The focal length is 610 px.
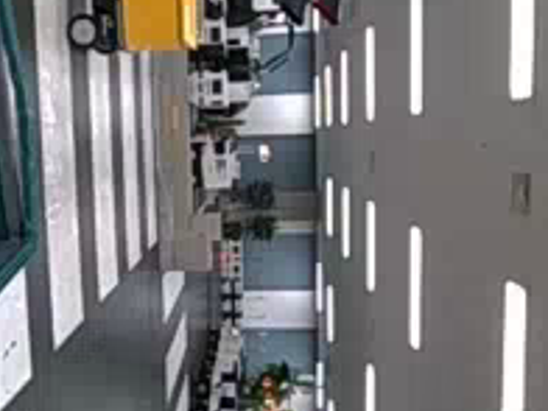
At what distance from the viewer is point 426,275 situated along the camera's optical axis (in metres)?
6.126

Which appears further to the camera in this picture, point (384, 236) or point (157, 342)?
point (384, 236)

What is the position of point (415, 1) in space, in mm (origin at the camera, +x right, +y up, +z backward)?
(1331, 1988, -6215)

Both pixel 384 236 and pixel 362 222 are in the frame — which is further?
pixel 362 222

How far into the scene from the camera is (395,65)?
7219 millimetres

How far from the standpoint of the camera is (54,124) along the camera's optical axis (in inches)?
120.68

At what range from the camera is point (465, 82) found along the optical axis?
5.027 metres

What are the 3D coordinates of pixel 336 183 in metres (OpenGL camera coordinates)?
(1.113, 0.420, -11.777)

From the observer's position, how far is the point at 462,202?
5.117m

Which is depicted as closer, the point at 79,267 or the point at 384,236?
the point at 79,267

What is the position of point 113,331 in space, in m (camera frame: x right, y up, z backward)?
(-1.163, -0.914, -4.260)

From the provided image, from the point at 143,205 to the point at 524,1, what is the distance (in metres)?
3.372

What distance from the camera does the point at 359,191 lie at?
9494mm

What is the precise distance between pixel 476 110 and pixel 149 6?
8.548ft

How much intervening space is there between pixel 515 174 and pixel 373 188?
14.218 feet

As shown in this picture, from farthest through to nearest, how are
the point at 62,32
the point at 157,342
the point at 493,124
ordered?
1. the point at 157,342
2. the point at 493,124
3. the point at 62,32

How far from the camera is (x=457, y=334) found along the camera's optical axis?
5.253m

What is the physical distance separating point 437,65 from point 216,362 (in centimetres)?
709.6

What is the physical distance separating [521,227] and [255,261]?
10.388m

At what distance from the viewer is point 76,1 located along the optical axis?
11.542 ft

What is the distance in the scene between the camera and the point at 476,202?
15.759ft

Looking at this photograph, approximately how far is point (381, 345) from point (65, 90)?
5.913m

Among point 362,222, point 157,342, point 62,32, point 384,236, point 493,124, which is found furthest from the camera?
point 362,222
